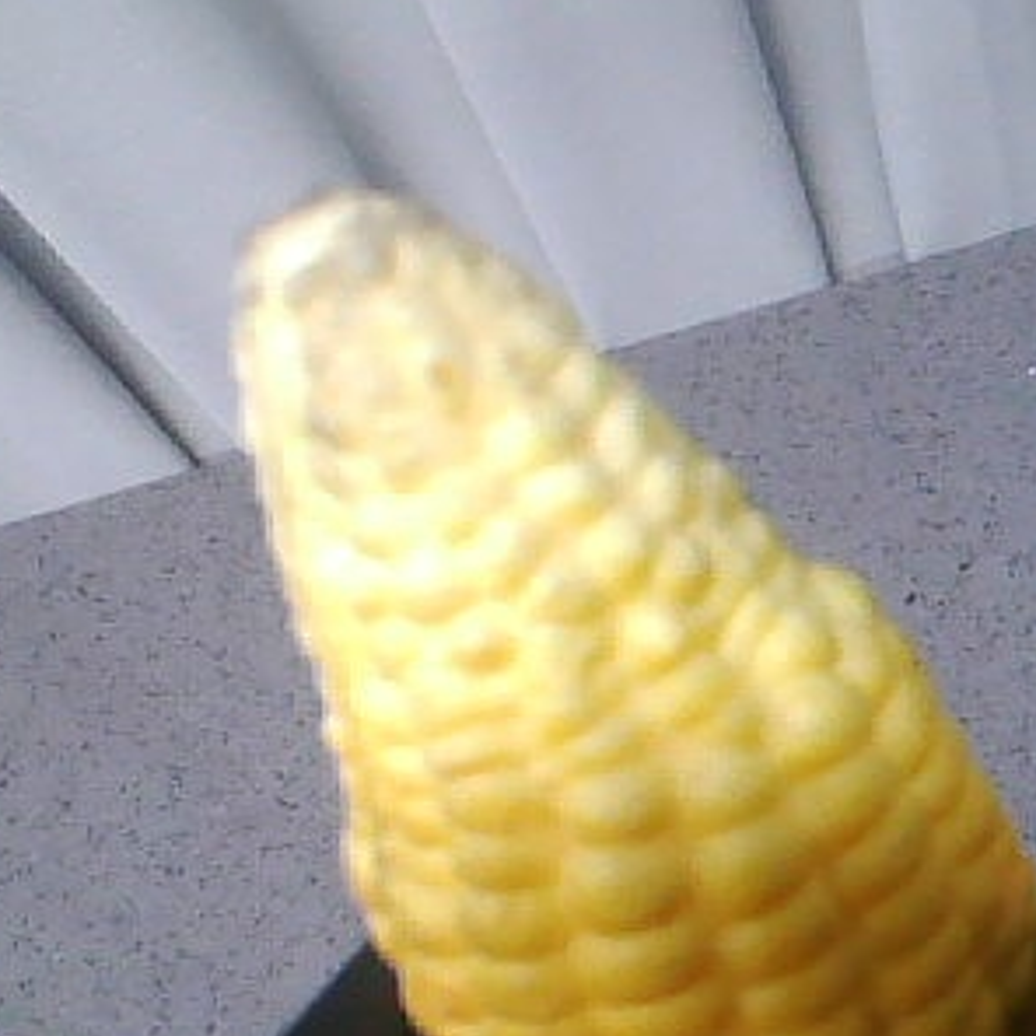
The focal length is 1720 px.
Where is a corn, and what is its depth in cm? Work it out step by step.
Location: (698, 887)
Edges: (400, 980), (969, 742)
Span in the image = √((969 − 400)² + (980 − 742)²) = 617 px
True span ≈ 3.6 cm
Depth = focal length × true span / span in the image = 1720 × 3.6 / 617 = 10.0 cm
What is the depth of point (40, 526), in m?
0.654
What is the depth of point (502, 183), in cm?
56.2
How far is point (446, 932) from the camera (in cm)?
9.6
